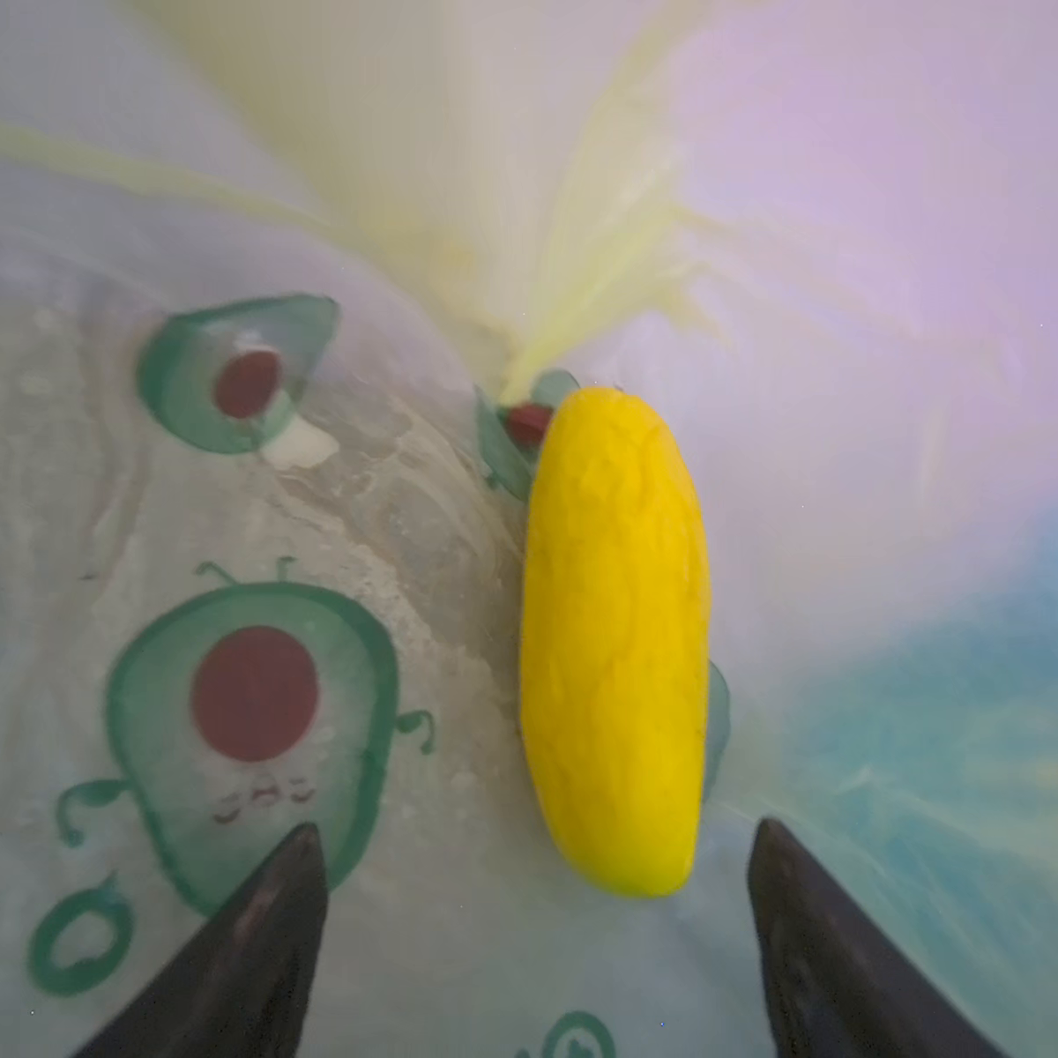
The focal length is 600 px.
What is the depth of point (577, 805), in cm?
12.6
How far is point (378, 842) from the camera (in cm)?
13.8
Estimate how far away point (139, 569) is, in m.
0.13
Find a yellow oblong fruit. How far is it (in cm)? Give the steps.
Location: (619, 570)
Opposite edges: (522, 640), (706, 644)
Size in the image = √((706 − 522)² + (644 − 640)²) = 184 px
True size ≈ 4.3 cm
Distance = focal length × true size / size in the image = 600 × 4.3 / 184 = 14.0 cm
